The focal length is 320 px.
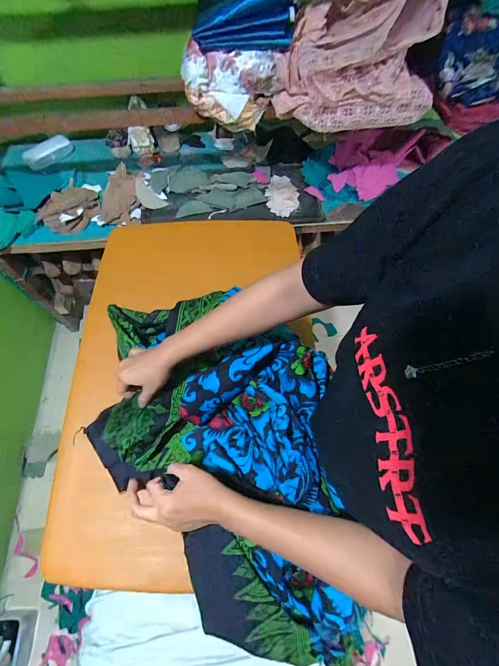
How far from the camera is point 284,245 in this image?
89.6 centimetres

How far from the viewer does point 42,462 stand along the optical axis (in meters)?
1.20

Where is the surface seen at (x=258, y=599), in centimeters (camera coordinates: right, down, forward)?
(1.2, 35.7, 42.8)

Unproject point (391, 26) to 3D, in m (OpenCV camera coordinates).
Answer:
(0.258, -0.556, 0.592)

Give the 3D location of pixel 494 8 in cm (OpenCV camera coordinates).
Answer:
(46.1, -61.1, 62.2)

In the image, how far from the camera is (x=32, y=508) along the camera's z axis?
45.24 inches

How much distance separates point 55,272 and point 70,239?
0.27 metres

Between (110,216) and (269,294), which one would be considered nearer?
(269,294)

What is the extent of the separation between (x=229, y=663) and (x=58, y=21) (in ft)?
4.59

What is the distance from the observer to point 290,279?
398 mm

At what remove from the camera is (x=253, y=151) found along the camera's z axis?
1032mm

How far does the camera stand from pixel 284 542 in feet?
1.19

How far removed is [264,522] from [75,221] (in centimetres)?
91.9

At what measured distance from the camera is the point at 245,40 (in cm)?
61.6

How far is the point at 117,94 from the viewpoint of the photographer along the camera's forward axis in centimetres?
82.9

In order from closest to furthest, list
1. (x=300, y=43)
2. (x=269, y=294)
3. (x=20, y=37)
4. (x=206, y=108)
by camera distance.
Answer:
(x=269, y=294)
(x=300, y=43)
(x=206, y=108)
(x=20, y=37)

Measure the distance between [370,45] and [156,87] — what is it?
502mm

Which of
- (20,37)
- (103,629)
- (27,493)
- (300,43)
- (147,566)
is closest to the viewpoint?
(147,566)

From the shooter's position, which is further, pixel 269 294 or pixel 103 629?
pixel 103 629

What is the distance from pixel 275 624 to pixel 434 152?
1169 millimetres

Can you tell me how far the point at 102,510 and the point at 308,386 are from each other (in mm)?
405

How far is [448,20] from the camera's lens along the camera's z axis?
0.62 metres

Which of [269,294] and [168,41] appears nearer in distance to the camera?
[269,294]
